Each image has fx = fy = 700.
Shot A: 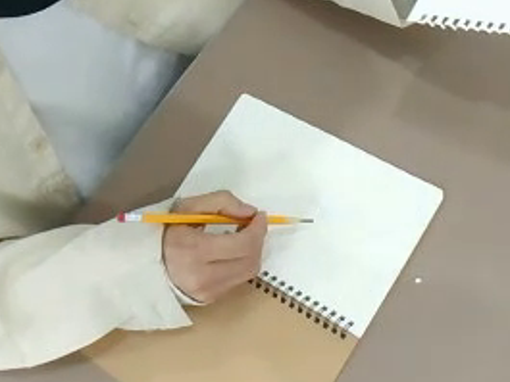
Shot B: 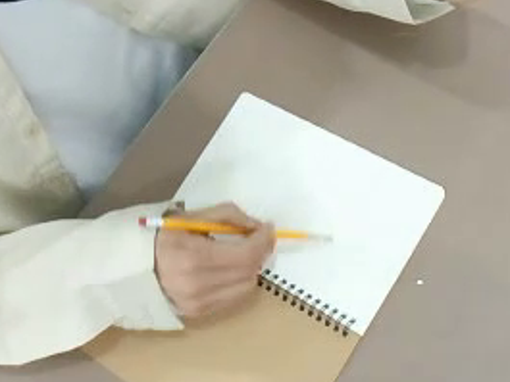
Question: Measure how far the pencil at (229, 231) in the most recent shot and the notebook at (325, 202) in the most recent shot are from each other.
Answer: 4.0 inches

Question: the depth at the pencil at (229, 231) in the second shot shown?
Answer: 21.0 inches

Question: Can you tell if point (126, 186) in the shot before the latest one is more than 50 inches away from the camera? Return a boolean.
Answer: false

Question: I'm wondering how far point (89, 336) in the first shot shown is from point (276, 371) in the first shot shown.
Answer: 6.1 inches

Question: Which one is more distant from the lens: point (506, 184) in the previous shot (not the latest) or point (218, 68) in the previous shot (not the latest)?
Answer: point (218, 68) in the previous shot (not the latest)

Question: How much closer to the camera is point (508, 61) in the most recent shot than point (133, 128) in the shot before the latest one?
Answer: 4.0 inches

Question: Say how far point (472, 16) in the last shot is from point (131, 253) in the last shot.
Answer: 14.7 inches

